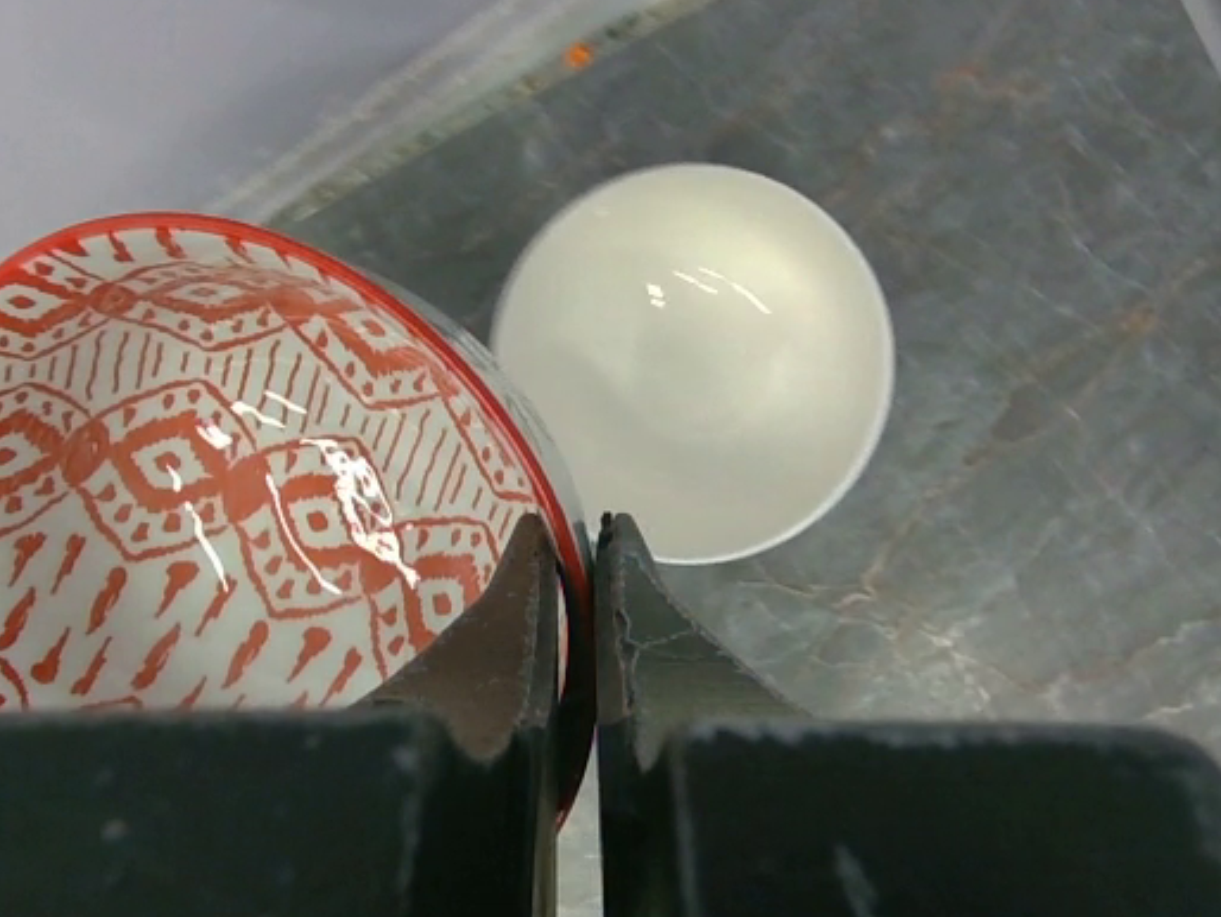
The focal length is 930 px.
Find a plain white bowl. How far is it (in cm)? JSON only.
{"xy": [692, 324], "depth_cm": 30.4}
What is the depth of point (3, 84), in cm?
26.7
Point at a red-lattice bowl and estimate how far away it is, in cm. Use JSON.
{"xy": [210, 471], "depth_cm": 16.8}
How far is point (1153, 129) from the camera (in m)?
0.300
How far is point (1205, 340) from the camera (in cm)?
29.5
